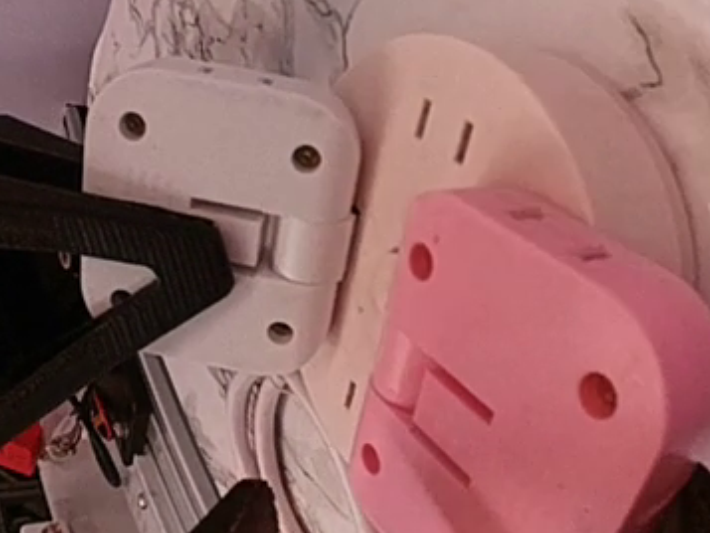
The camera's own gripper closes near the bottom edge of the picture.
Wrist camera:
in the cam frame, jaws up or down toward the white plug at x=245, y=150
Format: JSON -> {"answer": "up"}
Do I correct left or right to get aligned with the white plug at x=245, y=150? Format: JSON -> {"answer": "left"}
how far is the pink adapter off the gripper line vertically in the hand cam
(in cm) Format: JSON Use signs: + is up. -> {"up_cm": 2.6}
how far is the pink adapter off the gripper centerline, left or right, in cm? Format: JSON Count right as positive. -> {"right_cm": 1.0}
